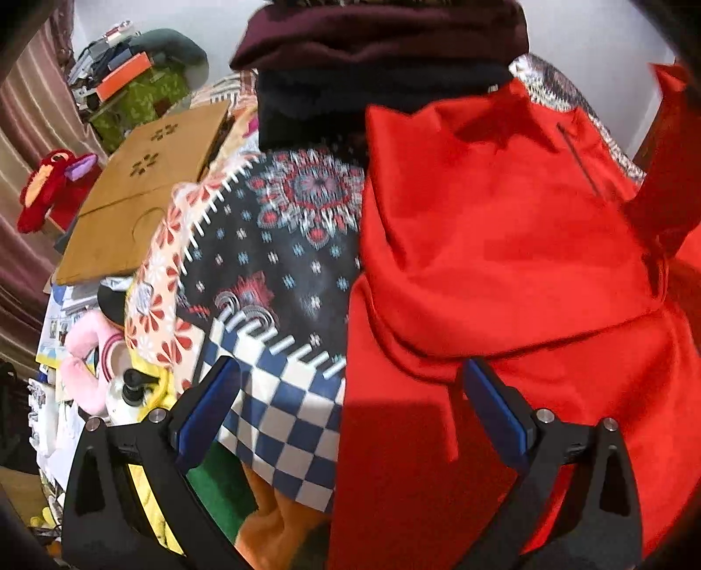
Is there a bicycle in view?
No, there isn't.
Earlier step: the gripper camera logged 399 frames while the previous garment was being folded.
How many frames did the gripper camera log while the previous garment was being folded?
399 frames
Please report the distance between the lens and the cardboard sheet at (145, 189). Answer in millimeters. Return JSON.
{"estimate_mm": 362}
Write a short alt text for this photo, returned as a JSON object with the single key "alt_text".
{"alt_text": "Two gripper jaws in front of a red garment spread over a patterned surface, with a stack of dark cloth behind and assorted clutter to the left"}
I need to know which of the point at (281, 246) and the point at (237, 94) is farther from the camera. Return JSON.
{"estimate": "point at (237, 94)"}
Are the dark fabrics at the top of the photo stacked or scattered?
Stacked in a pile
